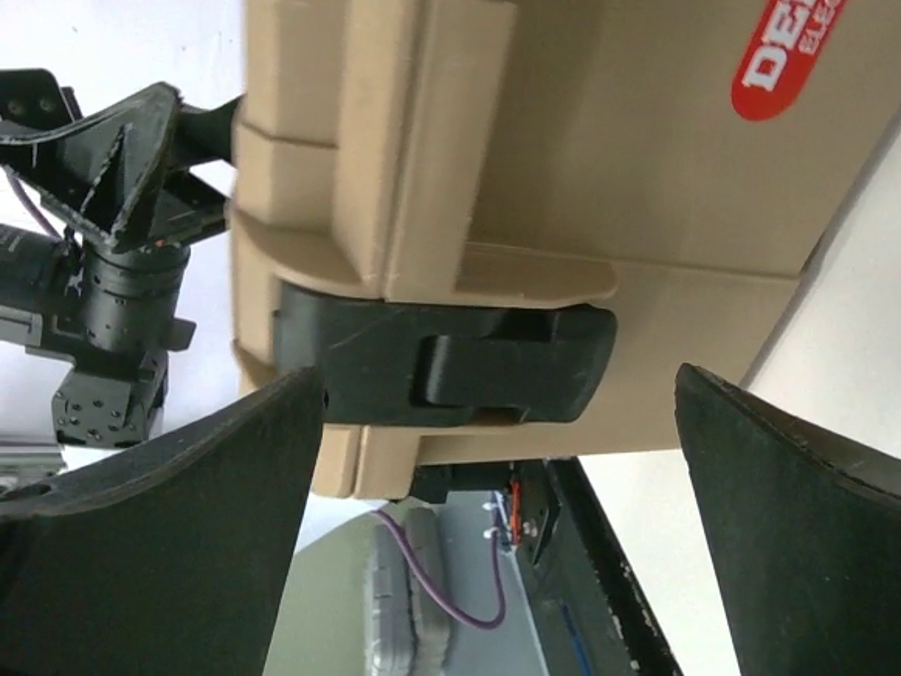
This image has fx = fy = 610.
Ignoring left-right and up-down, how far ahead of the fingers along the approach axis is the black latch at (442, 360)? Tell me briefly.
About 0.024 m.
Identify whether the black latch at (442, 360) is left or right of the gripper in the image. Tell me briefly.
left
